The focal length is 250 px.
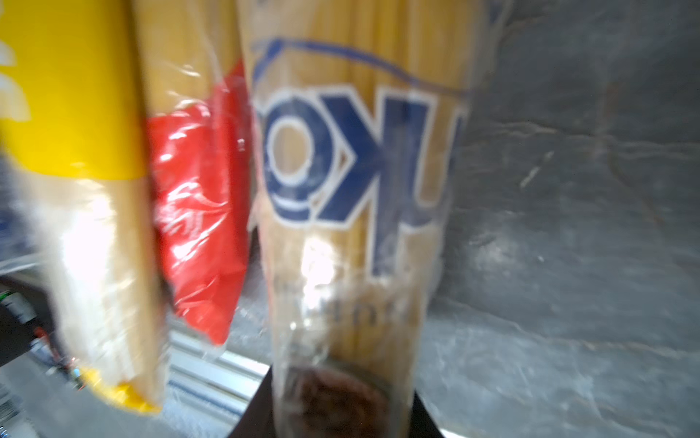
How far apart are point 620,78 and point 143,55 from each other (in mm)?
149

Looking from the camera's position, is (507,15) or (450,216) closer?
(507,15)

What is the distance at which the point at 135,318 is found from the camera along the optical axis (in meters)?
0.111

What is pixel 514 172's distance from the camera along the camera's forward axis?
88 millimetres

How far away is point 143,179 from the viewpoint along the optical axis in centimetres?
9.5

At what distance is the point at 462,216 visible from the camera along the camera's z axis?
9.9 cm

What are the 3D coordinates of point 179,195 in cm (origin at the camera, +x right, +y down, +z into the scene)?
(-6.3, -0.9, 9.9)

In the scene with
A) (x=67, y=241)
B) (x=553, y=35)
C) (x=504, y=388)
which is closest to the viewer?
(x=553, y=35)

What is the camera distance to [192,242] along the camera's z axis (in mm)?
106

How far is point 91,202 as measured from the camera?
8.9 cm

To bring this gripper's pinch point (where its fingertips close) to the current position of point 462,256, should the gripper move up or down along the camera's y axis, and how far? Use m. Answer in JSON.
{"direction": "up", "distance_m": 0.036}

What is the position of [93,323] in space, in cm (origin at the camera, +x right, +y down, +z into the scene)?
(-10.7, 4.3, 10.9)

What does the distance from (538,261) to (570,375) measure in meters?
0.052

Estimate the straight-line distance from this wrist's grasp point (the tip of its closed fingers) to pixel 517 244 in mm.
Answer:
83

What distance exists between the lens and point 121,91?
82mm

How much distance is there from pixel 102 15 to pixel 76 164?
0.045 meters

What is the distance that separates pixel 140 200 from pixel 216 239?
0.102ft

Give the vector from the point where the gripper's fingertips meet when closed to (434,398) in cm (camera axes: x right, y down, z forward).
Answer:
(5.5, 4.1, 3.9)

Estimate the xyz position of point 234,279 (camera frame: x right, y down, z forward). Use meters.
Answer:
(-0.049, 0.028, 0.120)

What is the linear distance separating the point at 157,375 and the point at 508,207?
18.2 centimetres

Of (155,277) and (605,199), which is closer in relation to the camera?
(605,199)

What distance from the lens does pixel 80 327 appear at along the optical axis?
0.365ft

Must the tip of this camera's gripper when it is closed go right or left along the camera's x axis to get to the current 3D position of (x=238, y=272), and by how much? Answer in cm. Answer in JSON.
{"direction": "left", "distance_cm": 4.6}

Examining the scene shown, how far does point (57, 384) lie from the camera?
34.3 cm

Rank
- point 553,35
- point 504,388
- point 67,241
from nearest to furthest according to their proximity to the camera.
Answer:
point 553,35 → point 67,241 → point 504,388

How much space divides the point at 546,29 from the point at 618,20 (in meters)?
0.016
